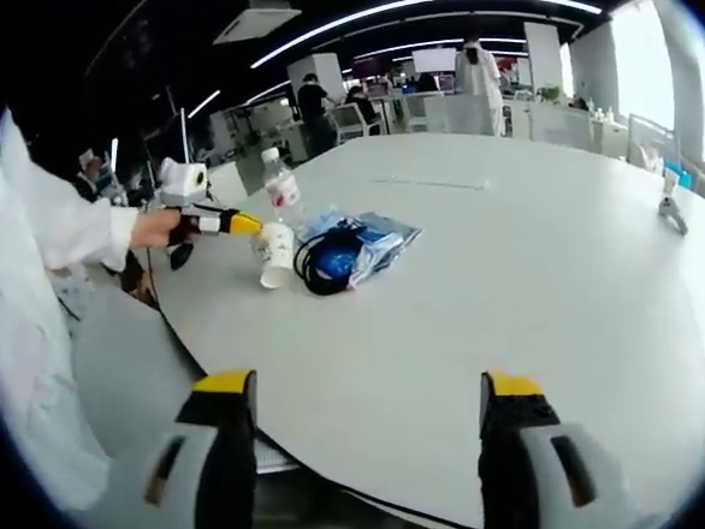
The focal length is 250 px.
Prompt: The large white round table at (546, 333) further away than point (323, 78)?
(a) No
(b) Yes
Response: (a) No

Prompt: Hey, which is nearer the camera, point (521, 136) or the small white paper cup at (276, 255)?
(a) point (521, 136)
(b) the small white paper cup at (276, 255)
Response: (b) the small white paper cup at (276, 255)

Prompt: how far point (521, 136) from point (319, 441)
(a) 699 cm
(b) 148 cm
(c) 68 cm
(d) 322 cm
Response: (d) 322 cm

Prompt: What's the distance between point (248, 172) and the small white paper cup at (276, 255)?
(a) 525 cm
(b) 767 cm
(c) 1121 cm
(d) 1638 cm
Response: (a) 525 cm

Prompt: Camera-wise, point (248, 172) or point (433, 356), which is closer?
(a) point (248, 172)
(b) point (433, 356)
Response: (b) point (433, 356)

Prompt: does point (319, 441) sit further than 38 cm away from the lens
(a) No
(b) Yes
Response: (a) No

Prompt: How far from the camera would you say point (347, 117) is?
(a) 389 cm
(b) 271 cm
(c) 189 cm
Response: (b) 271 cm

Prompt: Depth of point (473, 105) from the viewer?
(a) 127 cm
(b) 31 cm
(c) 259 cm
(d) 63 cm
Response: (a) 127 cm

